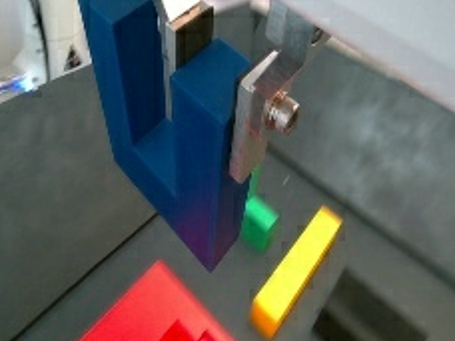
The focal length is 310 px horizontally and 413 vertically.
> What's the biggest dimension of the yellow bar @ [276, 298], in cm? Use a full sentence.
The maximum extent of the yellow bar @ [276, 298] is roughly 20.6 cm.
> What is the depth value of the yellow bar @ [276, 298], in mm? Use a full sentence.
The camera is separated from the yellow bar @ [276, 298] by 422 mm.
